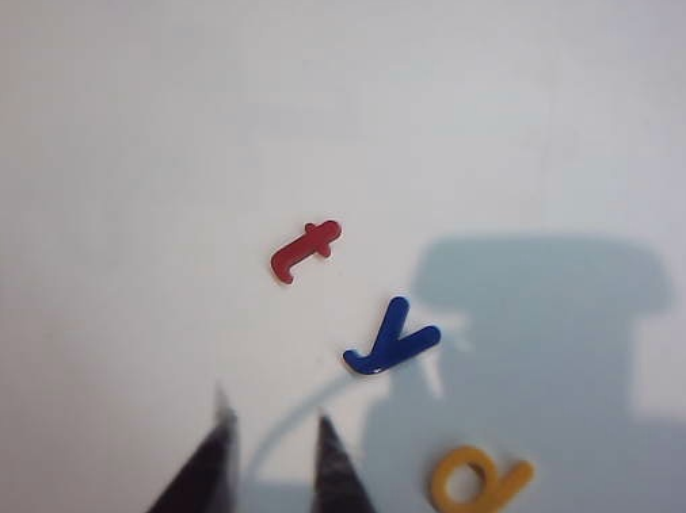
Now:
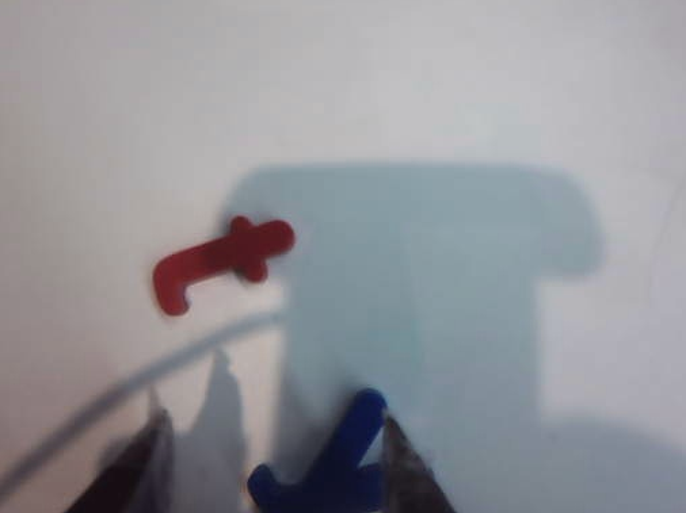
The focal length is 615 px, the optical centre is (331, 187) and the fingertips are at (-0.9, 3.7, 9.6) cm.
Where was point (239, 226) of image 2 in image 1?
[309, 228]
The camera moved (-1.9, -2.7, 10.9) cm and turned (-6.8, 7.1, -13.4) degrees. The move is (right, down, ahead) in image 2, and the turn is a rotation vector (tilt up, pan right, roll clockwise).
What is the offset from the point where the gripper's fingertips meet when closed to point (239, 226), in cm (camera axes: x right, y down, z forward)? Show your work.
Match in image 1: (309, 228)
Lens distortion: small
Without the rotation = (309, 228) rotated by (6.8, -7.1, 13.4) degrees = (232, 140)
Parallax in y = 140 - 226 = -86 px
Pixels from centre = 140 - 187 = -47 px
Depth = (focal length * move down - pixels from centre * move ahead) / parallax = (615 * (-2.7) - (-47) * 10.9) / (-86) = (-1660.5 - (-512.3)) / (-86) = -1148.2 / (-86) = 13.4 cm
Right of the camera = (x - centre x) * depth / focal length = (239 - 331) * 13.4 / 615 = -2.0 cm
Down from the camera = (y - centre y) * depth / focal length = (226 - 187) * 13.4 / 615 = 0.8 cm
Offset = (right, down, depth) - fingertips = (-2.0, 0.8, 13.4) - (-0.9, 3.7, 9.6) = (-1.1, -2.9, 3.8) cm
Between the fingers? no
